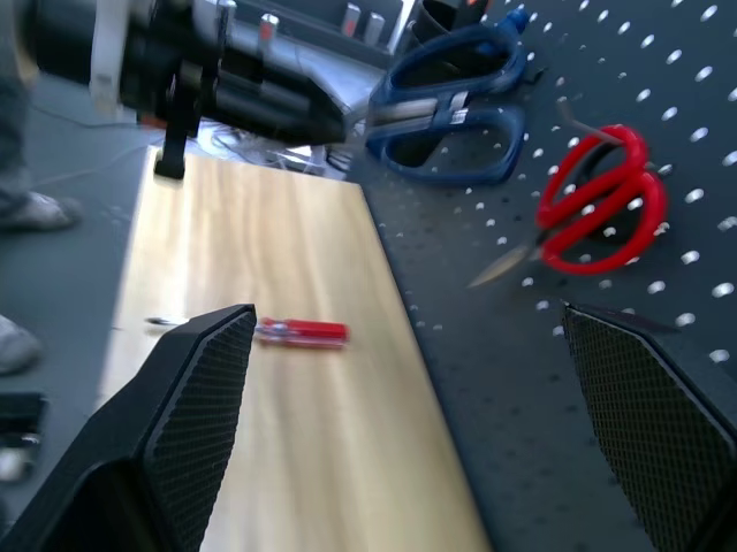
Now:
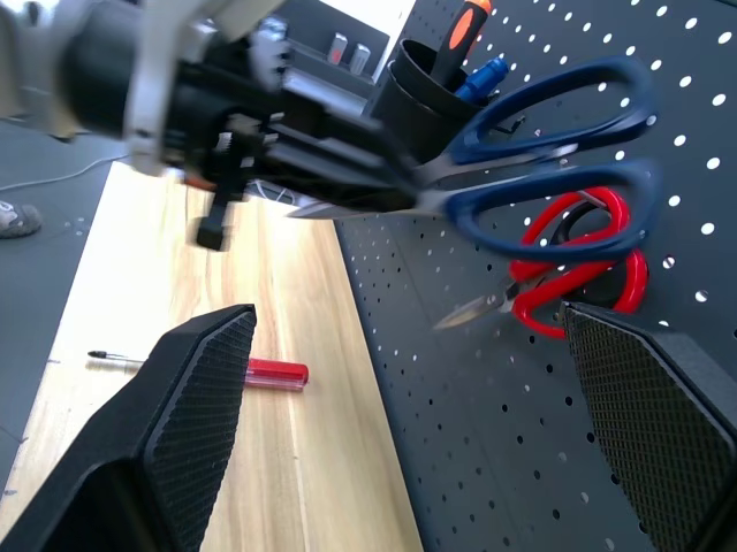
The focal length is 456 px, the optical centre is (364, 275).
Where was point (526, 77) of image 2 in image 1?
[547, 26]
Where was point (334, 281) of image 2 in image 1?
[366, 246]
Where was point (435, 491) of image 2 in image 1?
[474, 434]
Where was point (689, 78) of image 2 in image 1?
[711, 11]
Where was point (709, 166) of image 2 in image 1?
[731, 97]
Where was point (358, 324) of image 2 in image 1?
[393, 285]
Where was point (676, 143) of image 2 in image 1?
[700, 75]
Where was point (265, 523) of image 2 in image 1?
[318, 465]
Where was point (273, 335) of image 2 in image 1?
[312, 298]
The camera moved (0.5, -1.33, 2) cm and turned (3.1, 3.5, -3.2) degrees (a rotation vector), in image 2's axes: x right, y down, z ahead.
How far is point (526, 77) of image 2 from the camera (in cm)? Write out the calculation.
Same point in image 1: (547, 26)
Lens distortion: small
Corrected for the turn = (547, 26) rotated by (-3.1, -3.5, 3.2) degrees = (523, 71)
Shift in y = 71 − 77 = -6 px, too small to triangulate
Depth by eye ≈ 35.7 cm
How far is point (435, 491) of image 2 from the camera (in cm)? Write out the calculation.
Same point in image 1: (474, 434)
Lens distortion: small
Corrected for the turn = (474, 434) rotated by (-3.1, -3.5, 3.2) degrees = (437, 465)
Shift in y = 465 − 491 = -26 px
Pixels from centre = 465 − 275 = 190 px
Depth = (focal length × move down − pixels from centre × move ahead) ÷ shift = (456 × (-1.33) − 190 × 2) ÷ (-26) = (-606.48 − 380) ÷ (-26) = -986.48 ÷ (-26) = 37.9 cm
